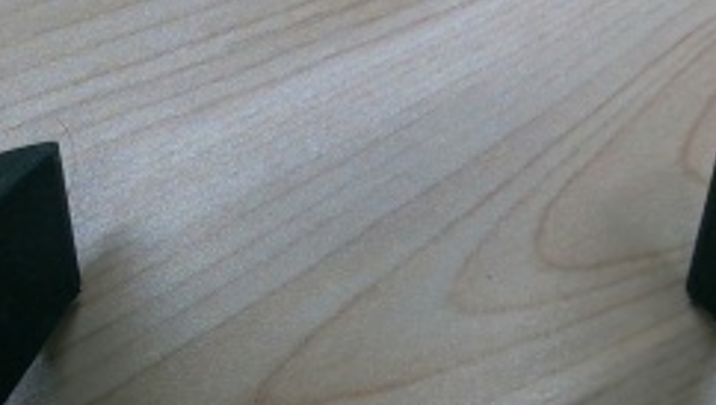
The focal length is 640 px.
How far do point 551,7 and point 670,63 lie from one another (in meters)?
0.028

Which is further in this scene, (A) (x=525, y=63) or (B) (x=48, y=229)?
(A) (x=525, y=63)

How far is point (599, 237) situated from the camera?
12.5 centimetres

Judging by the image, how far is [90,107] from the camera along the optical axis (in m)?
0.130

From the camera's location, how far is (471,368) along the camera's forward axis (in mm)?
116

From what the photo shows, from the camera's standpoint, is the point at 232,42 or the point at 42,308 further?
the point at 232,42

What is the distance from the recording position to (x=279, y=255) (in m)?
0.121

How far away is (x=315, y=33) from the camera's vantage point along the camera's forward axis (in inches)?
5.49

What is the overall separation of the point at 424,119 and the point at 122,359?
0.241 ft

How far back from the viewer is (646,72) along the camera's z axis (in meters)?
0.140

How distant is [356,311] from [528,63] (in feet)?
0.213

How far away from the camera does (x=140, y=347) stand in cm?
11.3

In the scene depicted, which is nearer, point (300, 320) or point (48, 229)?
point (48, 229)

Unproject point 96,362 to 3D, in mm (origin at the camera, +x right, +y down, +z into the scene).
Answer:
(-46, 28, 112)

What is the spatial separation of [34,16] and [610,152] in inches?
5.01

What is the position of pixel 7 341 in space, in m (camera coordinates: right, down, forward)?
(-0.042, 0.017, 0.076)

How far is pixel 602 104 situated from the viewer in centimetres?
13.7

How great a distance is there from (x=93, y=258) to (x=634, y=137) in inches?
4.35

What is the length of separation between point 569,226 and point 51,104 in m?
0.107

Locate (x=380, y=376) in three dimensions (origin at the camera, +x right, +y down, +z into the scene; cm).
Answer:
(0.4, 3.0, 11.4)

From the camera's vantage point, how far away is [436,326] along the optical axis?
11.8 cm
